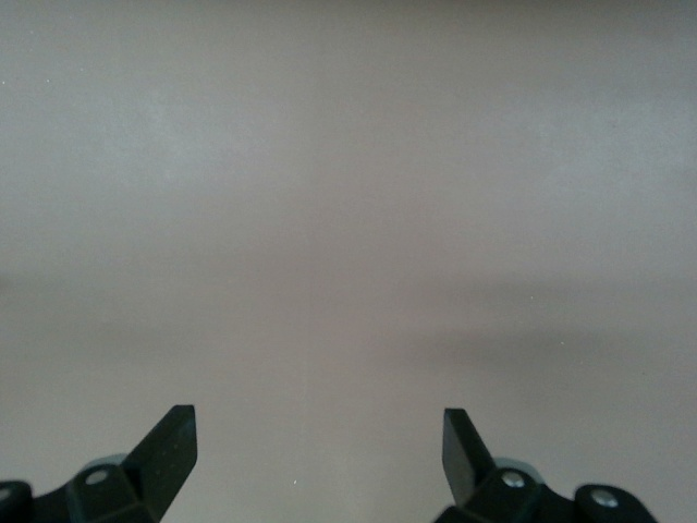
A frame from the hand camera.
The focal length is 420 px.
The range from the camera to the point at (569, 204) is 543 millimeters.
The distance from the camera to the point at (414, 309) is 565 millimeters.
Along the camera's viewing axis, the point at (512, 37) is 513 millimeters out.
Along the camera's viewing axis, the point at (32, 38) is 515 millimeters out.
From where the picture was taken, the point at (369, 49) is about 516 millimeters away.
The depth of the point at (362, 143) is 533 millimeters.
